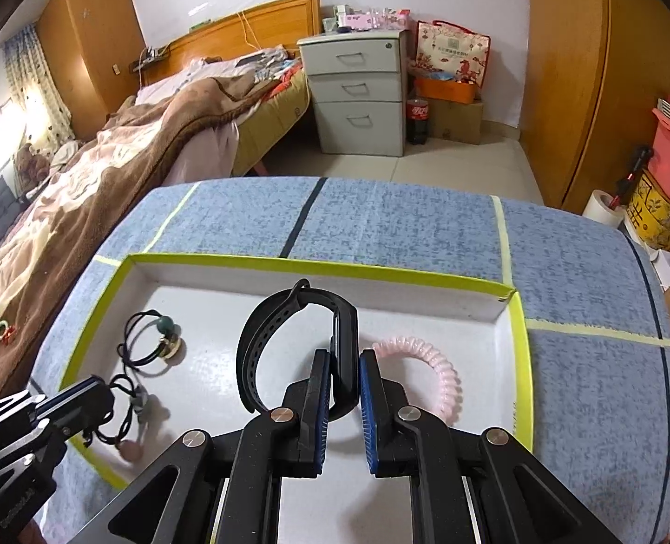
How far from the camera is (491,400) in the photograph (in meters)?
0.12

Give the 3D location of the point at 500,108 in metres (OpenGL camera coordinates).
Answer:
(0.877, 0.901, -1.167)

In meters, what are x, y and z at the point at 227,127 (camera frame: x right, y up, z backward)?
(-0.320, 0.434, -0.731)

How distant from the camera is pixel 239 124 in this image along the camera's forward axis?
772 millimetres

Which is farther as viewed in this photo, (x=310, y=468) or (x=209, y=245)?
(x=209, y=245)

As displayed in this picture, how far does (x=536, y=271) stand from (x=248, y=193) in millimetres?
254

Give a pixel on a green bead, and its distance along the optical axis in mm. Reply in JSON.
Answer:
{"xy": [165, 325], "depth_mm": 167}

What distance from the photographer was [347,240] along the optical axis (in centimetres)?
20.1

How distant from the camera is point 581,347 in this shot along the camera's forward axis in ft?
0.41

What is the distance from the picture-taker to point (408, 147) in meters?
1.24

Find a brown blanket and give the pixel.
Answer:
[88, 198]

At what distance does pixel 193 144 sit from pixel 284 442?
72.1cm

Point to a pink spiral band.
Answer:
(428, 370)

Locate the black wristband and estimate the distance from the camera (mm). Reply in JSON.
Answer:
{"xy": [293, 342], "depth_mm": 159}

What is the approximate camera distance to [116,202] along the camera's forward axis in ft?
1.58

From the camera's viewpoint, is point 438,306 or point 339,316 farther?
point 438,306

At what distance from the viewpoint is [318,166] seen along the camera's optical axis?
4.034ft

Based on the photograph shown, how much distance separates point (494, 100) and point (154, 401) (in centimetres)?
171.7

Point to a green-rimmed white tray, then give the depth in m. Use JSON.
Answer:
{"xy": [521, 361], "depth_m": 0.106}

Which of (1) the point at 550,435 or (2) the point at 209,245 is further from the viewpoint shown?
(2) the point at 209,245

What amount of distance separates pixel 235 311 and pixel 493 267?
172 millimetres

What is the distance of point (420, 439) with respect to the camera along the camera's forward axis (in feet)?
0.21
